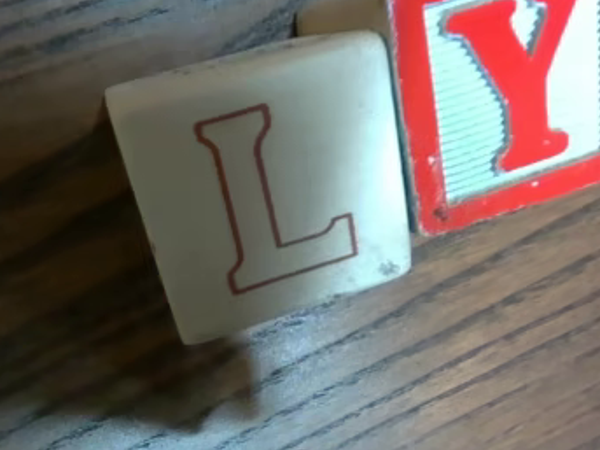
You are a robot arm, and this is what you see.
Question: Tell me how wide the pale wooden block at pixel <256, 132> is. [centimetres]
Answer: about 2.9 centimetres

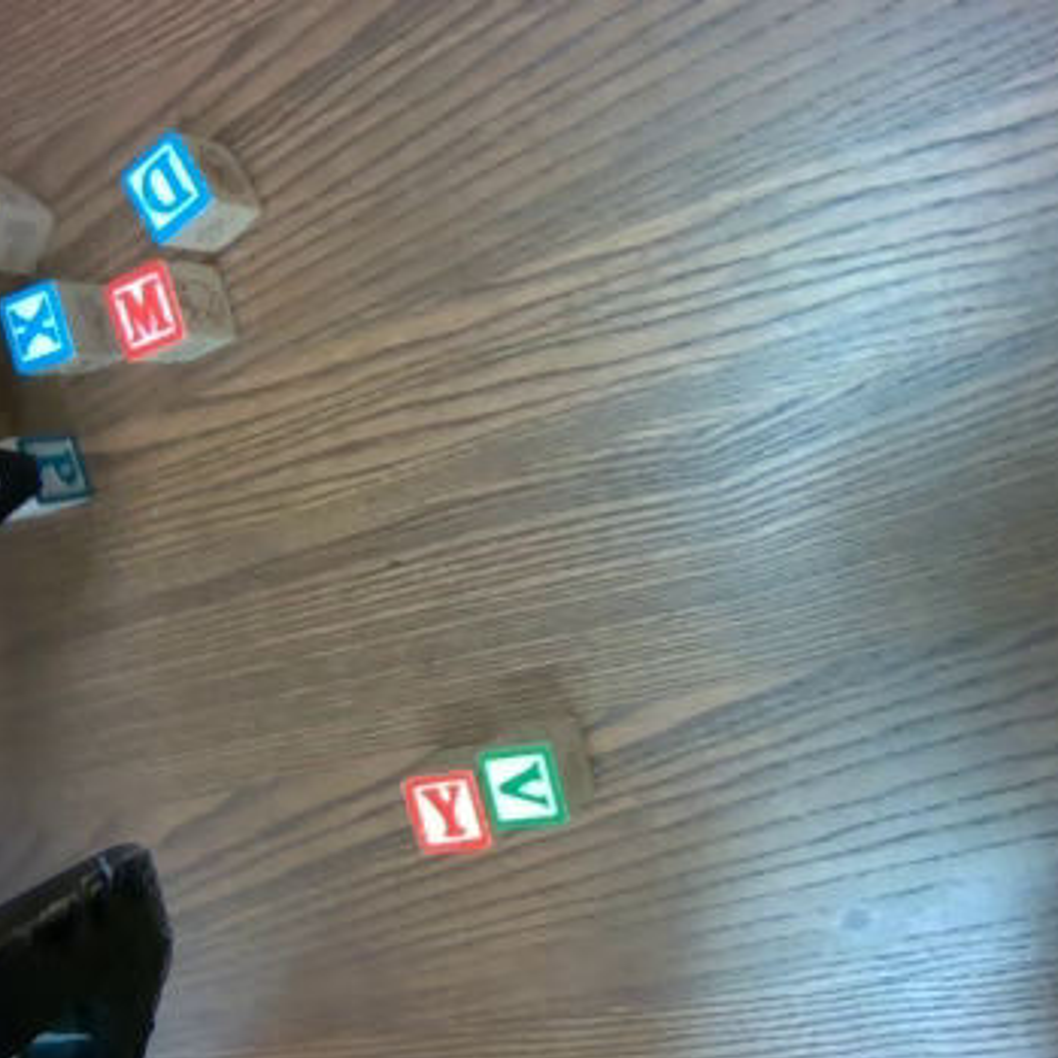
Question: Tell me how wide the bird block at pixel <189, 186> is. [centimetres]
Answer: about 3.8 centimetres

